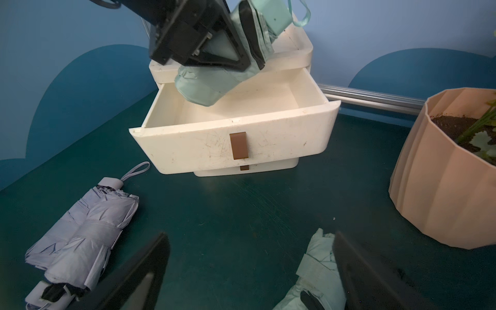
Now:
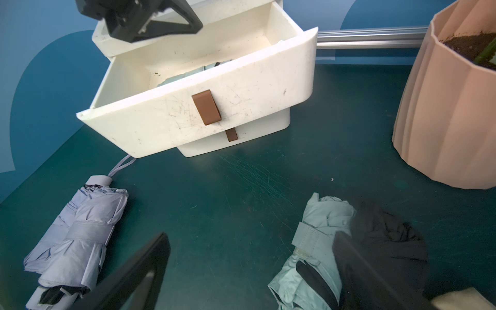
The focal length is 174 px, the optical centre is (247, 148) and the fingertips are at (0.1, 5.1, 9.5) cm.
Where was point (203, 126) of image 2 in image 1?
[230, 159]
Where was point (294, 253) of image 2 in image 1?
[298, 283]
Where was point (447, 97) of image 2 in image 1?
[437, 165]
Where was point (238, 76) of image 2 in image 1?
[271, 125]
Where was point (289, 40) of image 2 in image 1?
[317, 107]
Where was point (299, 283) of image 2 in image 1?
out of view
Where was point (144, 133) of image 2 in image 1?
[179, 155]
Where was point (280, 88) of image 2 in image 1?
[302, 140]
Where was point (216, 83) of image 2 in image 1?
[252, 128]
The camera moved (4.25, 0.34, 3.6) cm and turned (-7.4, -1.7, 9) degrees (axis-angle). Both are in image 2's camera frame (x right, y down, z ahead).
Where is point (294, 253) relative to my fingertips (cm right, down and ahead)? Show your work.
Match in image 1: (298, 283)
Lens distortion: small, but non-square pixels can throw off triangulation
Depth ≈ 23.2 cm
Right of the camera ≈ 6.3 cm
Down from the camera ≈ 13.1 cm
From the fingertips = (right, down, depth) − fingertips = (6.3, 13.1, 23.2) − (0.1, 5.1, 9.5) = (6.2, 8.0, 13.7) cm
Between the fingers? no
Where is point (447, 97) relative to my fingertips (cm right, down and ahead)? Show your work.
Match in image 1: (437, 165)
Lens distortion: small, but non-square pixels can throw off triangulation
Depth ≈ 19.4 cm
Right of the camera ≈ 22.5 cm
Down from the camera ≈ -5.3 cm
From the fingertips = (right, down, depth) − fingertips = (22.5, -5.3, 19.4) − (0.1, 5.1, 9.5) = (22.4, -10.4, 9.9) cm
Between the fingers? no
